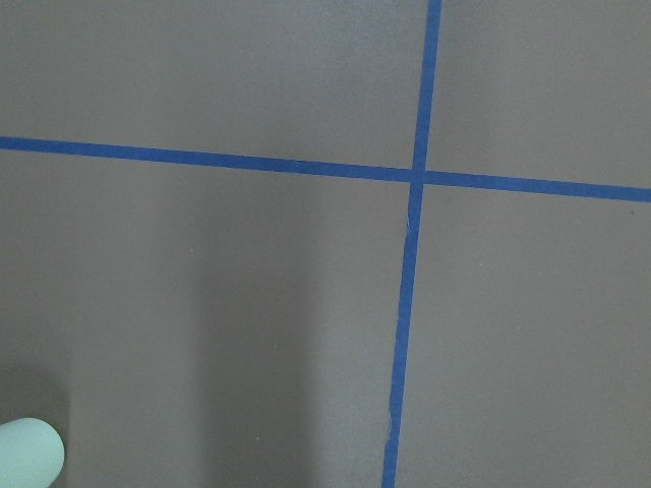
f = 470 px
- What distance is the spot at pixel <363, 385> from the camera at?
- Roughly 36.3 cm.
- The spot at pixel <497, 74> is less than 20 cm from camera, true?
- No.
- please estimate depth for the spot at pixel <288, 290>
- Roughly 36.5 cm.
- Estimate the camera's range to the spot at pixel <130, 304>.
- Roughly 37.2 cm.
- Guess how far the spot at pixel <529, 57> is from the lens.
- Roughly 35.1 cm.
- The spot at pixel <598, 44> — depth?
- Roughly 34.9 cm.
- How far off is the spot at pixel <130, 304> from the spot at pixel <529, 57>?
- Roughly 36.1 cm.
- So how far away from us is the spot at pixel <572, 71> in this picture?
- Roughly 35.0 cm.
